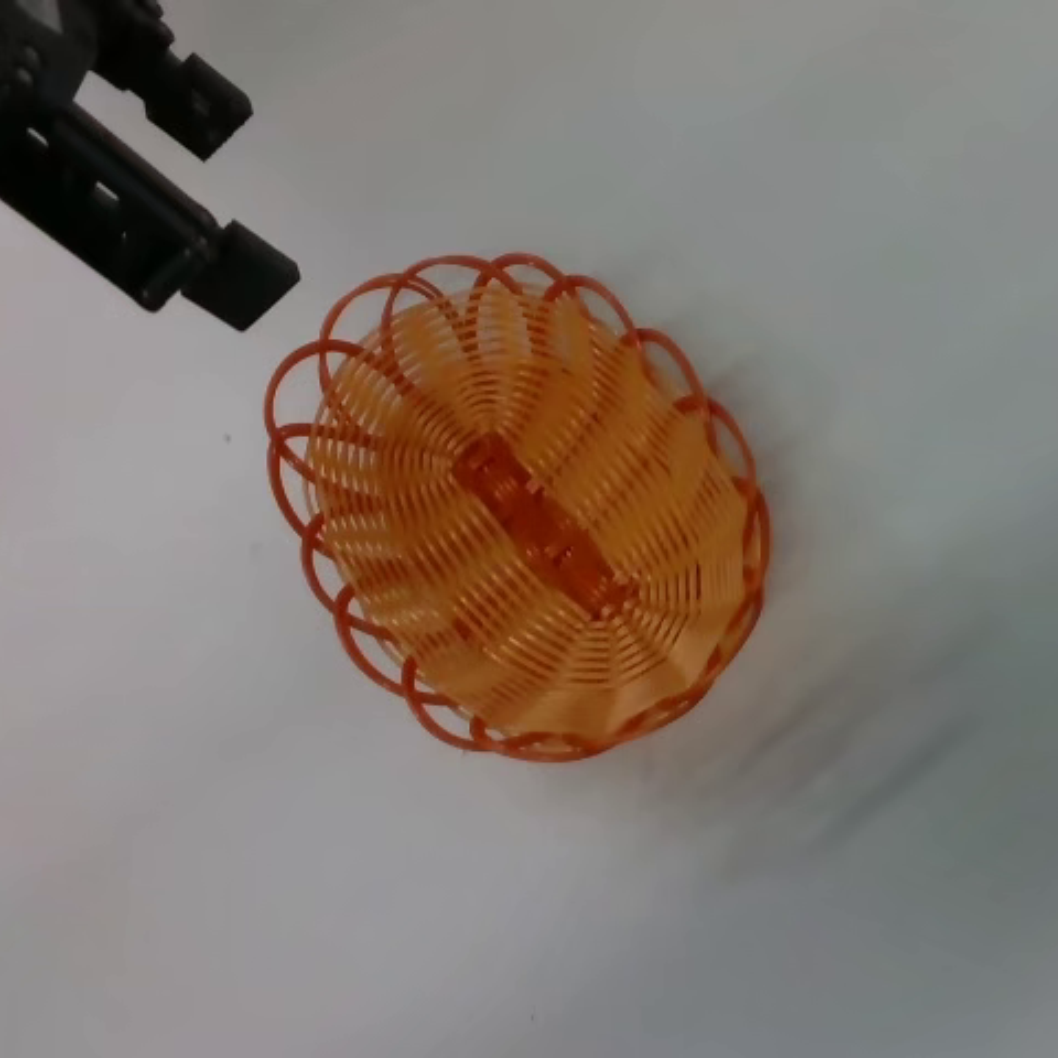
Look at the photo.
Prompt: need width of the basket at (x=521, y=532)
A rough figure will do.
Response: About 12 cm

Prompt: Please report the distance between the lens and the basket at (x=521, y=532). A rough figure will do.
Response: About 34 cm

